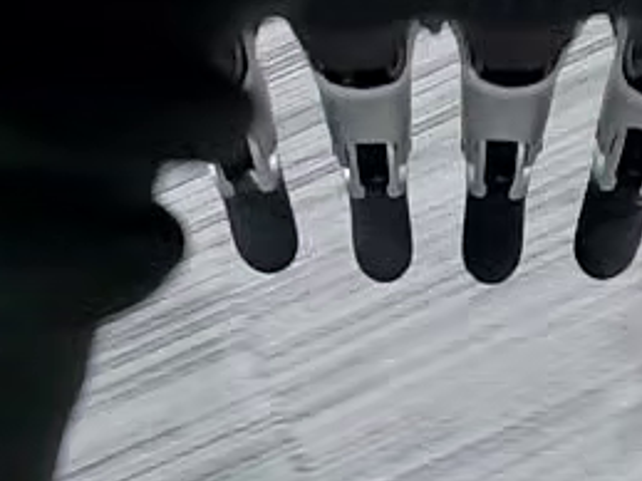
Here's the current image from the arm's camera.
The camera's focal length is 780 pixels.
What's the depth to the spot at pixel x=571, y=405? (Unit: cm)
55.3 cm
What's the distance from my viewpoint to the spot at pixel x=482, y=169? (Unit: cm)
19.6 cm
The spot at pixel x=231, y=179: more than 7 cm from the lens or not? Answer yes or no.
yes
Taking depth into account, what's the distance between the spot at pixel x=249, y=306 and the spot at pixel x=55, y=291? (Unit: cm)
57.3 cm
